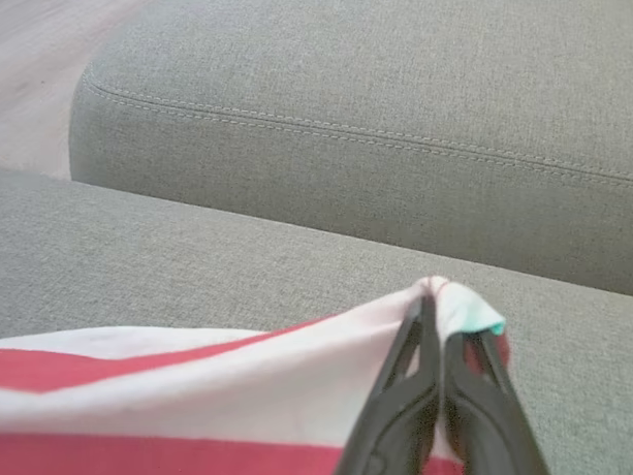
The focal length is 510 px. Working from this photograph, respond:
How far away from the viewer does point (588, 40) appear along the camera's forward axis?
42.8 cm

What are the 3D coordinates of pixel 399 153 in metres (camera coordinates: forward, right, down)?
(0.359, 0.058, -0.059)

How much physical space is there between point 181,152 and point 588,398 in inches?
12.94

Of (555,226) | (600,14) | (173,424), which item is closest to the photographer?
(173,424)

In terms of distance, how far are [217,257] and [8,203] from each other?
0.110m

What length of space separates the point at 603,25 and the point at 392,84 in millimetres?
247

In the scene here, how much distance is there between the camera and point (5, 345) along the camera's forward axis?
7.53 inches

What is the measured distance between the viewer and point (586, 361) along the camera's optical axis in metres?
0.181

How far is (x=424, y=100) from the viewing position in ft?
1.223

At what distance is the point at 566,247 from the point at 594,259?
2.3 centimetres

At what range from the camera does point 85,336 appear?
0.190 meters

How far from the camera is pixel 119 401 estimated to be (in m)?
0.163

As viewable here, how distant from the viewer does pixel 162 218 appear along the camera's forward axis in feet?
0.885

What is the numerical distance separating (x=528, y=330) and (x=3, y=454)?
0.178 meters

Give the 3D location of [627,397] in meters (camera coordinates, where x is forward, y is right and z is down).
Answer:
(0.167, 0.114, 0.059)

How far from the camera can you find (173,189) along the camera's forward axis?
41.3 centimetres

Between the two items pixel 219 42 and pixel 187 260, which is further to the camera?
pixel 219 42

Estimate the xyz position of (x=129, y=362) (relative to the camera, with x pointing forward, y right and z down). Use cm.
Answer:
(17.6, -5.8, 4.0)

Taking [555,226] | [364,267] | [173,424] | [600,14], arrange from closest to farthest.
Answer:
[173,424] → [364,267] → [555,226] → [600,14]

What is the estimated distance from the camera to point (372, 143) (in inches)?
14.35

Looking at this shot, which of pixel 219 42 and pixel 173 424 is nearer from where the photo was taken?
pixel 173 424

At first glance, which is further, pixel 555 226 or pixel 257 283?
pixel 555 226

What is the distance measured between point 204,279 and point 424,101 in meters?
0.222
